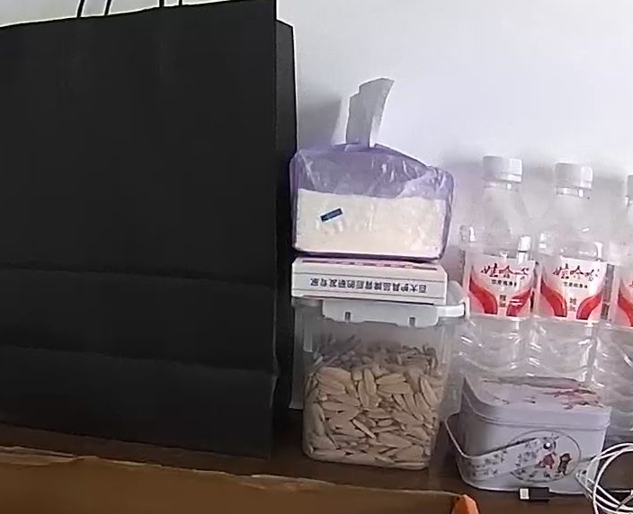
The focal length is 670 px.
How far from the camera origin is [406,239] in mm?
426

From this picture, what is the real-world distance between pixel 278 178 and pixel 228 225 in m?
0.05

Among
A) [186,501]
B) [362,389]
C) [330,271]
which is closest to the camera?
[186,501]

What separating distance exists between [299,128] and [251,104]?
0.373 ft

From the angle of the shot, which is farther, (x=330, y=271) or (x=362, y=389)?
(x=362, y=389)

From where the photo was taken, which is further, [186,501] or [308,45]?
[308,45]

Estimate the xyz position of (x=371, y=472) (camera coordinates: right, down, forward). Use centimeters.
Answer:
(4.2, 14.8, 45.2)

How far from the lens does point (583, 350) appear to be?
501 millimetres

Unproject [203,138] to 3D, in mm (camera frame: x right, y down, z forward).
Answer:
(-74, -82, 449)

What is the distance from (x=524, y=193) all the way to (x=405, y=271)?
0.17 meters

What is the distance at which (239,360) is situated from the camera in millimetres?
460

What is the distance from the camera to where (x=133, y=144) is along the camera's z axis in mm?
460

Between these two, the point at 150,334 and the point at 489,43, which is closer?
the point at 150,334

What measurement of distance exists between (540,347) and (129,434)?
0.33 m

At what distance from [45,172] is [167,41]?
0.14 meters

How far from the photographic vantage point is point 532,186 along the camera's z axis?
51.9 cm

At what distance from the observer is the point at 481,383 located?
469 mm

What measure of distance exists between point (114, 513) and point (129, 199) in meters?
0.24

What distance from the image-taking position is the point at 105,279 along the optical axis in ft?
1.54

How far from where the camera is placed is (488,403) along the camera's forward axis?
431mm

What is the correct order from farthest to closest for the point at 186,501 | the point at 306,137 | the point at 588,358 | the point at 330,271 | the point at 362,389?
1. the point at 306,137
2. the point at 588,358
3. the point at 362,389
4. the point at 330,271
5. the point at 186,501

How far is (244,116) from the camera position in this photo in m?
0.44

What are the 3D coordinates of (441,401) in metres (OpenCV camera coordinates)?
(0.090, 0.098, 0.458)
